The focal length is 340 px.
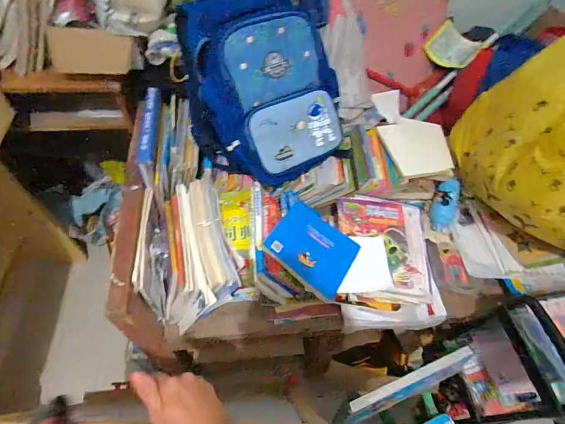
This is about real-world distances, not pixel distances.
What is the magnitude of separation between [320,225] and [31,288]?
106.7cm

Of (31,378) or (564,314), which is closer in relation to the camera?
(564,314)

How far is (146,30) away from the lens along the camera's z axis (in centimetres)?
79.5

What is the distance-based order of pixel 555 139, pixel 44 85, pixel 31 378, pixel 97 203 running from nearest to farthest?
pixel 555 139, pixel 44 85, pixel 31 378, pixel 97 203

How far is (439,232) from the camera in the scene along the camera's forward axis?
936 mm

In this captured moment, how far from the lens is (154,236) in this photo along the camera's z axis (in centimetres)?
77.9

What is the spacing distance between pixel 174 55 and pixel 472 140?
2.634ft

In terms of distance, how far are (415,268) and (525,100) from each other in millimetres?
450

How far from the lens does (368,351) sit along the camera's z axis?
1.01 m

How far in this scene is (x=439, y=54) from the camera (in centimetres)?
123.8

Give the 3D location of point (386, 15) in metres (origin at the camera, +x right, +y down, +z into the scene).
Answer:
(0.375, -0.706, 1.226)

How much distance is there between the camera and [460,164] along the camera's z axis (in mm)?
977

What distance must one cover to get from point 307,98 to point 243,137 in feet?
0.60

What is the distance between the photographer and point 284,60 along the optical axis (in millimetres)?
749

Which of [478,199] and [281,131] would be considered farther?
[478,199]

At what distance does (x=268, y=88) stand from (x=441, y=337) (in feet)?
2.84

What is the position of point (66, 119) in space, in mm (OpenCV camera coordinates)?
(-622, -267, 981)

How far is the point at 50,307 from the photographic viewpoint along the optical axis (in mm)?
1226

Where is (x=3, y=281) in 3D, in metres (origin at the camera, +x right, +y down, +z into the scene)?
(-0.929, 0.231, 1.135)

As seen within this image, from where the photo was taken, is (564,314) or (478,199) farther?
(478,199)

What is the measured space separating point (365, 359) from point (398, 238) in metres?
0.41

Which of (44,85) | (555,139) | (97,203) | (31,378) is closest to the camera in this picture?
(555,139)

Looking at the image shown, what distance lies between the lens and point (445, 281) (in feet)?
2.95
